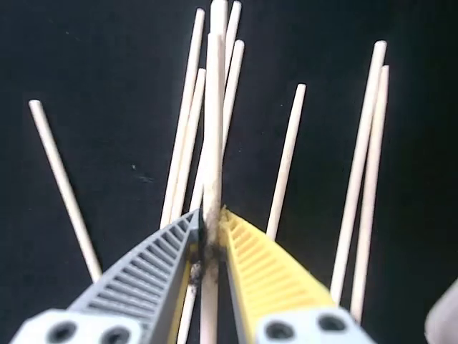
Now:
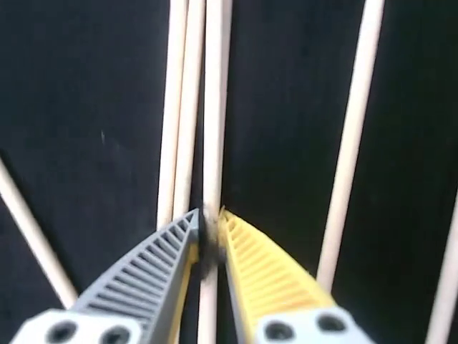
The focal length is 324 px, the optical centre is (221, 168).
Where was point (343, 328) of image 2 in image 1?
on the gripper
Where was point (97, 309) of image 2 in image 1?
on the gripper
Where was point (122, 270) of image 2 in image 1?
on the gripper
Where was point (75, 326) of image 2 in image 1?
on the gripper
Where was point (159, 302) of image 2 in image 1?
on the gripper
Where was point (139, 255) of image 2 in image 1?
on the gripper
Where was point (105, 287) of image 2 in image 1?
on the gripper
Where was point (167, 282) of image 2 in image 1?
on the gripper
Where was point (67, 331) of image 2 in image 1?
on the gripper
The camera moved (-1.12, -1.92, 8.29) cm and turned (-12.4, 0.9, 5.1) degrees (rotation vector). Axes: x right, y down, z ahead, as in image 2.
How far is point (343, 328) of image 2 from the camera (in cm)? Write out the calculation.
Match in image 1: it moves with the camera, so can't triangulate
Depth ≈ 7.4 cm
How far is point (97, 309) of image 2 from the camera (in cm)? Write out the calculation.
Match in image 1: it moves with the camera, so can't triangulate
Depth ≈ 8.1 cm
